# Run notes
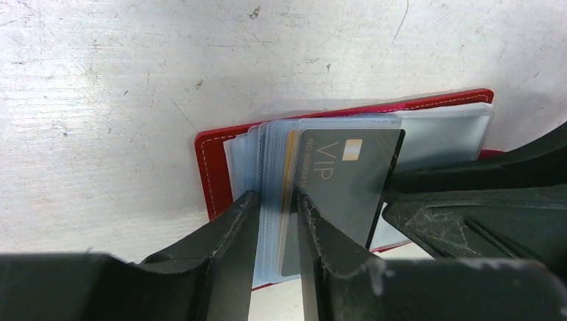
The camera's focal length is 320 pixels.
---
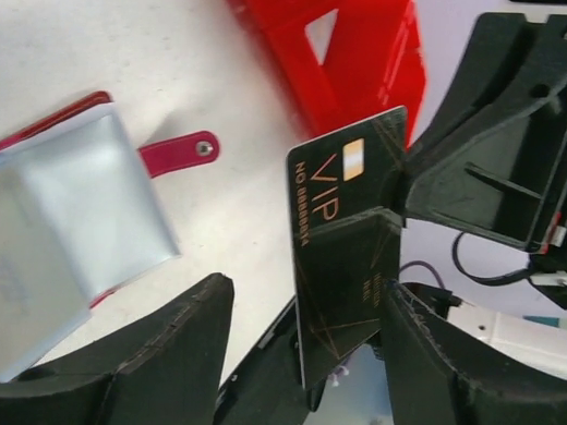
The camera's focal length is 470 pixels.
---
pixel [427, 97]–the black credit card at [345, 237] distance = 24in
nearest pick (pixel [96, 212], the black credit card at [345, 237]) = the black credit card at [345, 237]
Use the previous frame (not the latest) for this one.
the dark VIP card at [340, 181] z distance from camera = 6in
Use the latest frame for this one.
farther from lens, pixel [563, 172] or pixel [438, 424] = pixel [563, 172]
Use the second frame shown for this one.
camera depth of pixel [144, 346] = 3in
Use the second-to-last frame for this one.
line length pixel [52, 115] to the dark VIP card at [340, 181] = 5in
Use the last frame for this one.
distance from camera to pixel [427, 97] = 28in
